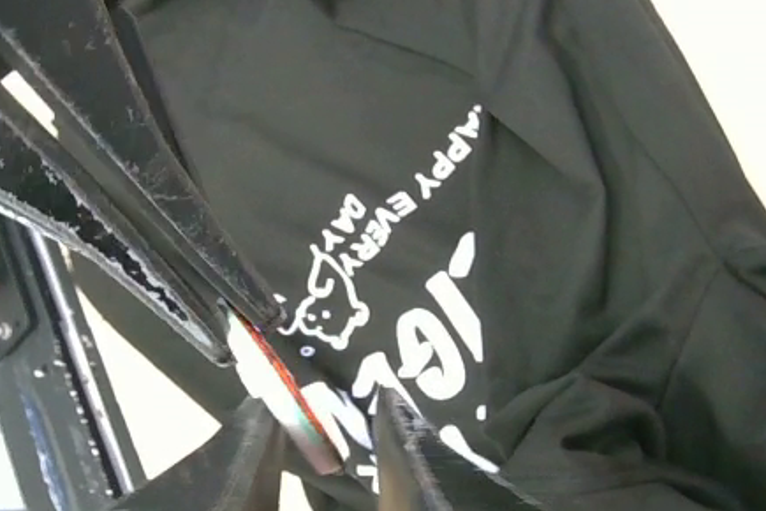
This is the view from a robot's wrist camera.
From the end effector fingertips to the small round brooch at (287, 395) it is 2.0 centimetres.
